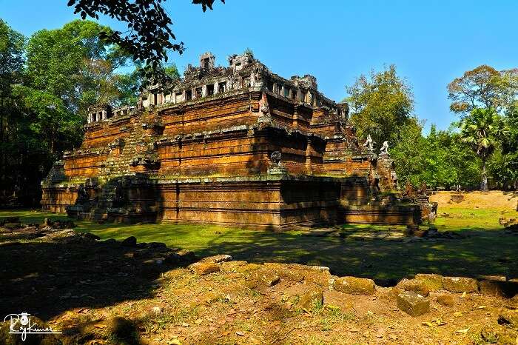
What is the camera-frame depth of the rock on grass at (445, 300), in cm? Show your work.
Edges: (436, 298), (454, 302)
Physical size across the view ≈ 26.6 cm
Size in the image = sqrt((454 - 436)^2 + (302 - 298)^2) = 18 px
Focal length ≈ 340 px
Distance = focal length * physical size / size in the image = 340 * 26.6 / 18 = 502.4 cm
